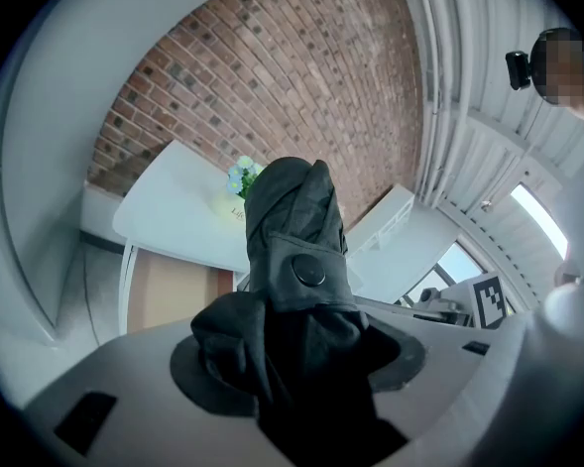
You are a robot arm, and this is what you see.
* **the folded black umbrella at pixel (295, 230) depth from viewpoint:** 0.10 m.
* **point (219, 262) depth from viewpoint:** 0.28 m.
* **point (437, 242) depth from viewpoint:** 2.05 m.
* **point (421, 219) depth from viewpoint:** 2.26 m.
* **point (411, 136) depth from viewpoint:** 1.19 m.
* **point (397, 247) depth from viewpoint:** 2.37 m.
